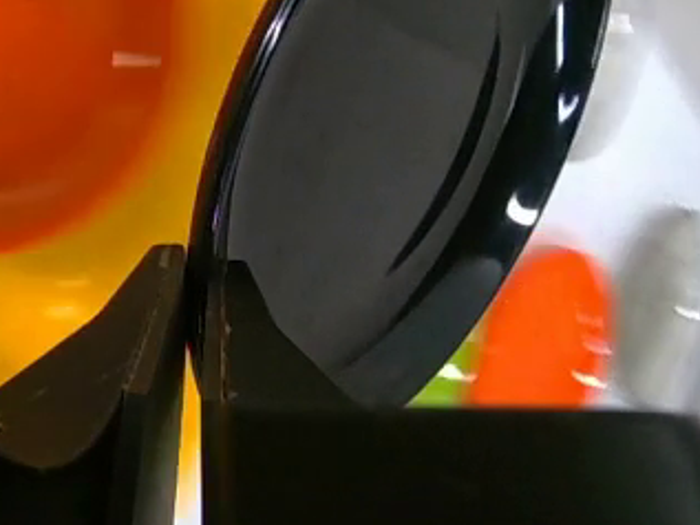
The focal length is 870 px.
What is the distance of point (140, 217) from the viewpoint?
33.0cm

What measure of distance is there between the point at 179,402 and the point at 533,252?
46.2cm

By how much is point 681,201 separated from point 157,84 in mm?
511

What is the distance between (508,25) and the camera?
0.21m

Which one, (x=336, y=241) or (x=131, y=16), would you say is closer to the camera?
(x=336, y=241)

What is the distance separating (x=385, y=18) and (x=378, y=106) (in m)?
0.02

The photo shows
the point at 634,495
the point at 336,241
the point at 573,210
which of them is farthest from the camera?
the point at 573,210

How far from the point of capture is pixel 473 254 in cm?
23.3

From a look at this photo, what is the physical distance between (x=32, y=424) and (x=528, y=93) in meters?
0.18

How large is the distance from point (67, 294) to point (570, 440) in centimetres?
30.1

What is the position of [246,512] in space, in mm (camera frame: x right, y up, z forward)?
(-4, -9, 33)

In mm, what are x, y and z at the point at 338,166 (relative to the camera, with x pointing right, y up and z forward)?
(-2, 20, 177)

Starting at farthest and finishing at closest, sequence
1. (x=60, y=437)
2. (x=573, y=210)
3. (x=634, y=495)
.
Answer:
(x=573, y=210) > (x=60, y=437) > (x=634, y=495)

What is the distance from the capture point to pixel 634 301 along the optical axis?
0.68m

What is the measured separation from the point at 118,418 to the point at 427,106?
13.4 centimetres

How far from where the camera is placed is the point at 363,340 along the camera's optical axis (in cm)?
20.9

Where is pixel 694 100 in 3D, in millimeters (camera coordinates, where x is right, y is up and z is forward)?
(259, 124, 685)

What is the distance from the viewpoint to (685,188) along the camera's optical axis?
0.71 metres

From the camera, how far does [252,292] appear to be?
0.12 metres

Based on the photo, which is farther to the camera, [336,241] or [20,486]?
[336,241]

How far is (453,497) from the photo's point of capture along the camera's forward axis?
0.03 metres

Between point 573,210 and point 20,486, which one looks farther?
point 573,210

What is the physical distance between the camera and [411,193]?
0.21 meters
